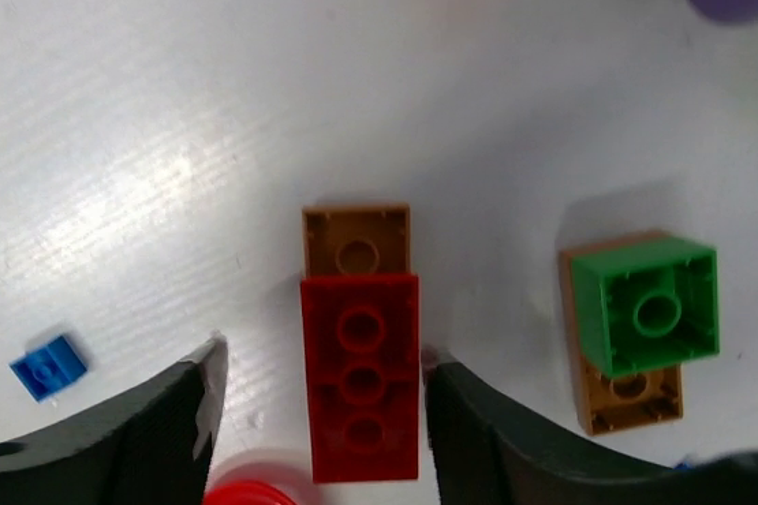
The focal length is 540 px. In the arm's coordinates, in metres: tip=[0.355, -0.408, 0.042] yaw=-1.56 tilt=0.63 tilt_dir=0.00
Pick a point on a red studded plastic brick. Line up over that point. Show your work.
Red studded plastic brick: pixel (359, 318)
Where the gripper would land: (322, 350)
Offset right in the picture ≈ 0.010 m
Offset up in the picture ≈ 0.009 m
Picture right, in the arm's axes = (cos(yaw), sin(yaw)) = (cos(-1.56), sin(-1.56)) = (0.011, -1.000)
Picture up, in the arm's axes = (-sin(yaw), cos(yaw)) = (1.000, 0.011)
Move = offset right × picture right + offset up × picture up = 0.010 × (0.011, -1.000) + 0.009 × (1.000, 0.011) = (0.009, -0.010) m
Target = tip + move = (0.355, -0.408) + (0.009, -0.010) = (0.364, -0.418) m
Distance to move = √(0.009² + (-0.010)²) = 0.013 m
Lined up to begin with (within 0.02 m)? 0.013 < 0.02, so yes
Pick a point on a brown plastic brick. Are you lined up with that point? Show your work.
Brown plastic brick: pixel (643, 399)
Where the gripper would land: (322, 350)
Offset right in the picture ≈ 0.108 m
Offset up in the picture ≈ -0.027 m
Picture right, in the arm's axes = (cos(yaw), sin(yaw)) = (cos(-1.56), sin(-1.56)) = (0.011, -1.000)
Picture up, in the arm's axes = (-sin(yaw), cos(yaw)) = (1.000, 0.011)
Move = offset right × picture right + offset up × picture up = 0.108 × (0.011, -1.000) + (-0.027) × (1.000, 0.011) = (-0.026, -0.108) m
Target = tip + move = (0.355, -0.408) + (-0.026, -0.108) = (0.329, -0.516) m
Distance to move = √((-0.026)² + (-0.108)²) = 0.111 m
Lined up (within 0.02 m)? 0.111 ≥ 0.02, so no
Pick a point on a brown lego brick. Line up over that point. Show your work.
Brown lego brick: pixel (347, 239)
Where the gripper would land: (322, 350)
Offset right in the picture ≈ 0.007 m
Offset up in the picture ≈ 0.028 m
Picture right, in the arm's axes = (cos(yaw), sin(yaw)) = (cos(-1.56), sin(-1.56)) = (0.011, -1.000)
Picture up, in the arm's axes = (-sin(yaw), cos(yaw)) = (1.000, 0.011)
Move = offset right × picture right + offset up × picture up = 0.007 × (0.011, -1.000) + 0.028 × (1.000, 0.011) = (0.028, -0.007) m
Target = tip + move = (0.355, -0.408) + (0.028, -0.007) = (0.383, -0.415) m
Distance to move = √(0.028² + (-0.007)²) = 0.029 m
Lined up to begin with (within 0.02 m)? 0.029 ≥ 0.02, so no
